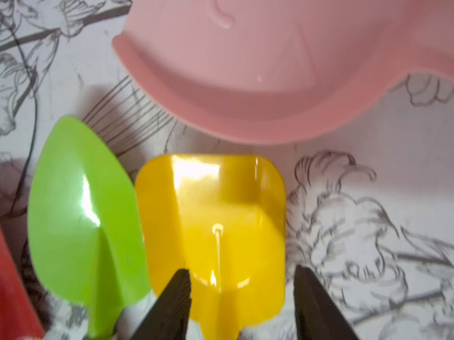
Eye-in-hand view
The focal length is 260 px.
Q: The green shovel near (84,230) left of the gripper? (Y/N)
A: Y.
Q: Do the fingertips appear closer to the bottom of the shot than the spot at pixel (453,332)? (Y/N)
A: N.
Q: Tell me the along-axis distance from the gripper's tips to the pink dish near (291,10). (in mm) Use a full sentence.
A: Moving straight along its axis, the tool tip reaches the level of the pink dish near (291,10) after 75 millimeters.
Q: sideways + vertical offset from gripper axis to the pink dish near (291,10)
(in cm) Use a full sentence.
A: Move the gripper 2.2 centimeters to the right and 8.3 centimeters up.
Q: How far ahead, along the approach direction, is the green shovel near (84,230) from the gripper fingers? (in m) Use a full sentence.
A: The approach depth from the fingertips to the green shovel near (84,230) is about 0.040 meters.
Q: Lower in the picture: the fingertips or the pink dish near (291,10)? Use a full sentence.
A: The fingertips are lower in the picture.
